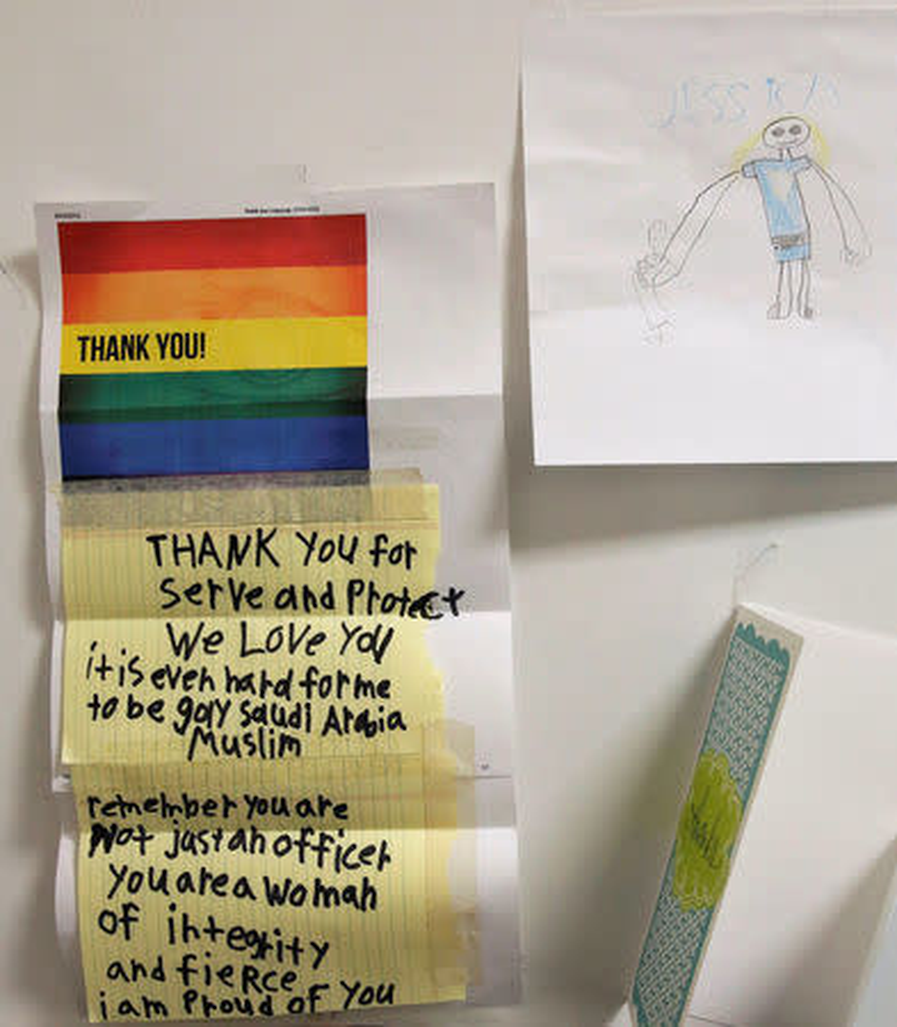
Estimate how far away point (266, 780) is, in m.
0.627
